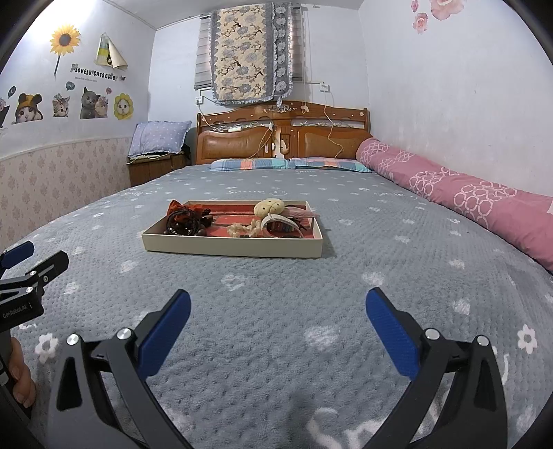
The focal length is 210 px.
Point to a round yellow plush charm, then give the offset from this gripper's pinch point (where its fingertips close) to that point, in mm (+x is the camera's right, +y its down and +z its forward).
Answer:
(270,207), offset (-15, -72, 271)

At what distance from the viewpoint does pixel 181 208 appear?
0.421 meters

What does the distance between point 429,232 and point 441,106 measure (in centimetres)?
96.9

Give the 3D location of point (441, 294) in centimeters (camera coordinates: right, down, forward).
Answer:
(22.4, 9.3, 21.6)

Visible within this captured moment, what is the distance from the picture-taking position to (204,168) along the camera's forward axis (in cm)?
163.7

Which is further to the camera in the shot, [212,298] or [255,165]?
[255,165]

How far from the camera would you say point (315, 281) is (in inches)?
11.22

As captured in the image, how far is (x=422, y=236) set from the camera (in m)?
0.404

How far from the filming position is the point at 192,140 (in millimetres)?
2035

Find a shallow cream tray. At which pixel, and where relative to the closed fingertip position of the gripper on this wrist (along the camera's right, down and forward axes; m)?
[228, 247], offset (-0.081, -0.003, 0.213)

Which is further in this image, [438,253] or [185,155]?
[185,155]

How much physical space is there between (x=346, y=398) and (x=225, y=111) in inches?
93.54

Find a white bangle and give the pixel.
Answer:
(282, 225)

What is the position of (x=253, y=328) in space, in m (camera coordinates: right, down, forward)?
(-0.025, 0.106, 0.204)

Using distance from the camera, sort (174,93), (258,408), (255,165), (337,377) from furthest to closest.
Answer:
(174,93) → (255,165) → (337,377) → (258,408)

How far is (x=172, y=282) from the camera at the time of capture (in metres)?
0.275

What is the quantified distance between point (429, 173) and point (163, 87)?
2.731m

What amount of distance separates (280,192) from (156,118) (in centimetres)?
220.3

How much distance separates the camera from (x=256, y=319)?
0.713ft

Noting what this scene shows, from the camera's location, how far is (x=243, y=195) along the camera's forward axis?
0.756 m
